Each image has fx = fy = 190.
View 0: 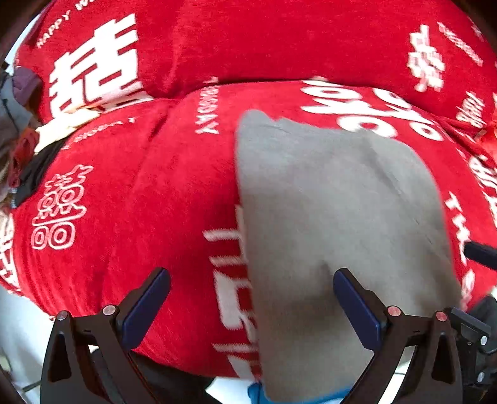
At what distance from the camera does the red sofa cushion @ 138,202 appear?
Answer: 227 mm
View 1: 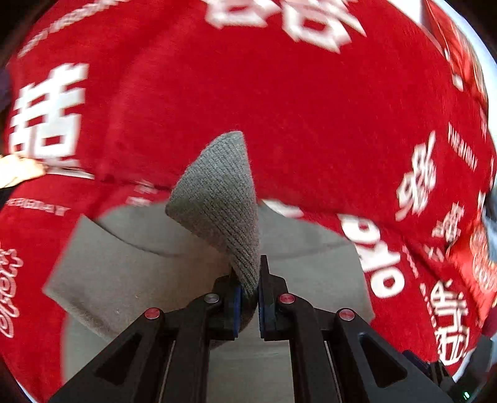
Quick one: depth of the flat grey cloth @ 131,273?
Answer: 200 mm
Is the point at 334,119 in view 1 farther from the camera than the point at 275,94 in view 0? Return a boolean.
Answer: False
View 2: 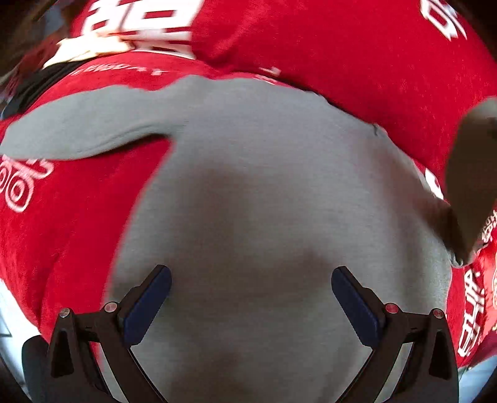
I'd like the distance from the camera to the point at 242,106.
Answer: 200 mm
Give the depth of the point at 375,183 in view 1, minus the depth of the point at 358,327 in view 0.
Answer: 224 mm
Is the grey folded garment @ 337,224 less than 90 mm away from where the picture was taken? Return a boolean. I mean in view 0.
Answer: False
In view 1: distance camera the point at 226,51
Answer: 190 mm
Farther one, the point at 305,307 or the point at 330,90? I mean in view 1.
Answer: The point at 330,90
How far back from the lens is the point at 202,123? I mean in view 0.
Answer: 294 mm
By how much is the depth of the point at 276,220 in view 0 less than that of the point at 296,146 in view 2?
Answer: 45 mm
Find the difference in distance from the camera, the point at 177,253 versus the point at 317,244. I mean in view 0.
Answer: 51 mm
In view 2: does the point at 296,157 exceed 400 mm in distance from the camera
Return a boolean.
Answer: False
